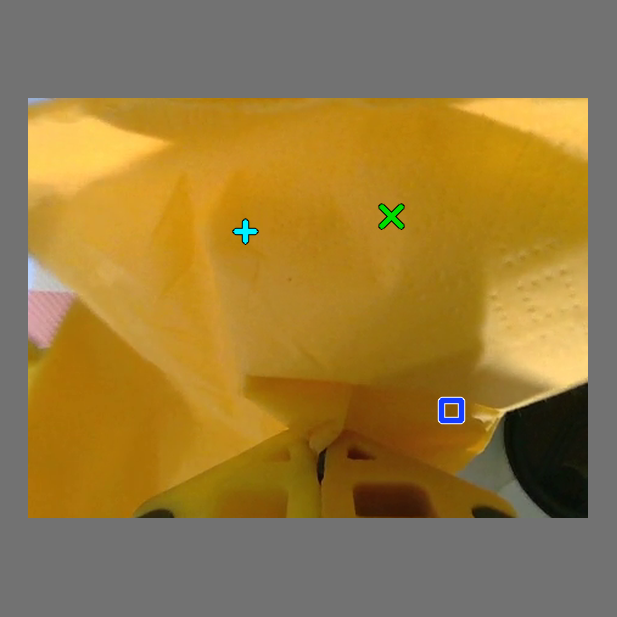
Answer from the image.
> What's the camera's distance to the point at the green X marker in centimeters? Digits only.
8.1
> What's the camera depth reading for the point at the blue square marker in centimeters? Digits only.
9.3
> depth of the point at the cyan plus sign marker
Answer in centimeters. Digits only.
9.2
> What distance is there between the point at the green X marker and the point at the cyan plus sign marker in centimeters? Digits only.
2.9
